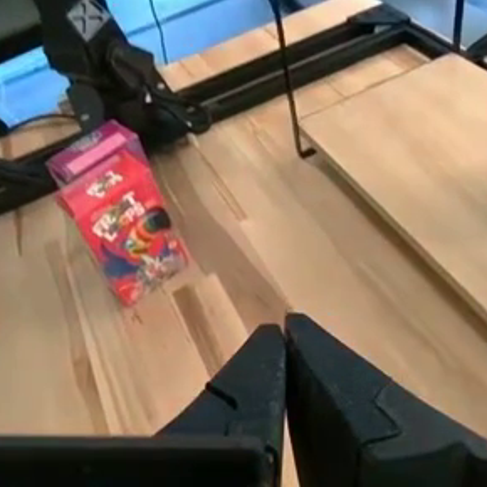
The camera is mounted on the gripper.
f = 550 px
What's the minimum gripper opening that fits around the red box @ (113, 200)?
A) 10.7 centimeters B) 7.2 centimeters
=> B
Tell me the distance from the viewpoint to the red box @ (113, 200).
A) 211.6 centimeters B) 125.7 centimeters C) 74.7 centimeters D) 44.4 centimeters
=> D
